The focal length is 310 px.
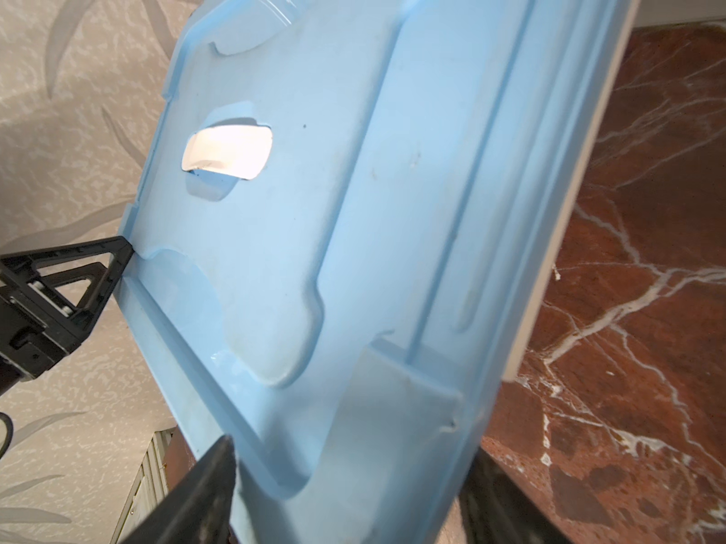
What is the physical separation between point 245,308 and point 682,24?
0.309 metres

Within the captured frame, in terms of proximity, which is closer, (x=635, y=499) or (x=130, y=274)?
(x=635, y=499)

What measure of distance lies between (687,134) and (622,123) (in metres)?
0.032

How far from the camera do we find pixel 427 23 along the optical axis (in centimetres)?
9.8

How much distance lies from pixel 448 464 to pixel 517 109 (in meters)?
0.078

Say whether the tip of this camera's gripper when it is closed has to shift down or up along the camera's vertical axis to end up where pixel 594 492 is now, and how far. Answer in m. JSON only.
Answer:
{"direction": "down", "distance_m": 0.066}

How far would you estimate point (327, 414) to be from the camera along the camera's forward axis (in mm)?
98

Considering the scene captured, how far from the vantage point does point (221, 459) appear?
0.258 feet

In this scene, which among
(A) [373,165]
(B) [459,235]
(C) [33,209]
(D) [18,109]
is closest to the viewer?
(B) [459,235]

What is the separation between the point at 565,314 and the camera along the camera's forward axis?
0.209m

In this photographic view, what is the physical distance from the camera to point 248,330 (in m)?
0.123

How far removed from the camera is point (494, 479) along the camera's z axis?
7.4 cm

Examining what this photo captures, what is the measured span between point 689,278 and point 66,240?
616 millimetres

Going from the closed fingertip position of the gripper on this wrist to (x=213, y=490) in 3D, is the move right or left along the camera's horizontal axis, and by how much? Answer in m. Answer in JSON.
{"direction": "left", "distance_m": 0.029}

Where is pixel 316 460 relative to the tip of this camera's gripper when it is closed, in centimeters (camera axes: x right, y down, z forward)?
(-0.7, 0.6, 0.4)

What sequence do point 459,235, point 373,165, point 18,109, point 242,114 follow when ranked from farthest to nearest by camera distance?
1. point 18,109
2. point 242,114
3. point 373,165
4. point 459,235

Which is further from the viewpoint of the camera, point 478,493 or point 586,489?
point 586,489

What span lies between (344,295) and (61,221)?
0.485 meters

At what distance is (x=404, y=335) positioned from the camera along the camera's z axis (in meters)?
0.083

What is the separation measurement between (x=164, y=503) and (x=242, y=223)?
106 mm

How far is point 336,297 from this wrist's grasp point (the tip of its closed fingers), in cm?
4.4

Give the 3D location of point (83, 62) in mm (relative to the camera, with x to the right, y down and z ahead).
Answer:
(-329, -231, 338)

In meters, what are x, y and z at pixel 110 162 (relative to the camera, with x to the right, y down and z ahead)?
(-0.339, -0.137, 0.386)

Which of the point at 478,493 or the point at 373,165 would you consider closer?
the point at 478,493

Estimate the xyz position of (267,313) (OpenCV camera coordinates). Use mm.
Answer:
(-38, 15, 117)

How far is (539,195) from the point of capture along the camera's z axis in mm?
69

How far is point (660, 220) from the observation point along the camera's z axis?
0.193 meters
